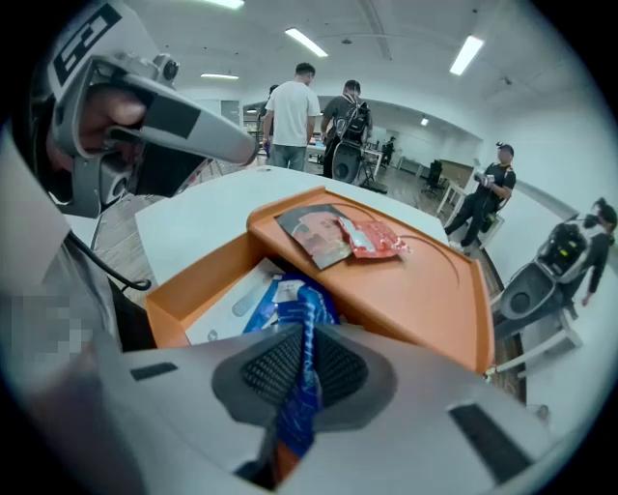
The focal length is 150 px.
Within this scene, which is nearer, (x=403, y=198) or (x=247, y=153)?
(x=247, y=153)

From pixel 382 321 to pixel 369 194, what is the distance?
452mm

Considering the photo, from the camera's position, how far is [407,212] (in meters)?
0.385

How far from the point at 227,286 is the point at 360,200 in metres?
0.388

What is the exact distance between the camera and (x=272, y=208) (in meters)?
0.155

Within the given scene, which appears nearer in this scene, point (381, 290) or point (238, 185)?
point (381, 290)

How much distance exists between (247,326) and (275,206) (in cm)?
12.6

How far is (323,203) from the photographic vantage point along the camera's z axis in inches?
7.49

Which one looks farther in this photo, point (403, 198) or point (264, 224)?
point (403, 198)

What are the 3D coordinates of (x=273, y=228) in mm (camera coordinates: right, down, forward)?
(-36, -22, 139)

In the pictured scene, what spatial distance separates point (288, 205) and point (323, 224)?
59 millimetres

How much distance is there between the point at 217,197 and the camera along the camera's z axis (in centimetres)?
34.1

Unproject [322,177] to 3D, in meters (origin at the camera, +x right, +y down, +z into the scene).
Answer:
(0.045, -0.290, 0.536)

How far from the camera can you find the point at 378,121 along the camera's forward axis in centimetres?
367.6

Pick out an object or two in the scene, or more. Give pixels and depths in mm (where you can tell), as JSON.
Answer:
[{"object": "red packet", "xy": [376, 236], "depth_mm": 127}, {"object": "white packet", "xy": [236, 305], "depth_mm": 135}, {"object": "blue packet", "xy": [289, 296]}]

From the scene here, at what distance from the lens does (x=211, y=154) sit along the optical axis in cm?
7.1

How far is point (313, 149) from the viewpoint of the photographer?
183.4 centimetres

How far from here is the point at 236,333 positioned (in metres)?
0.119
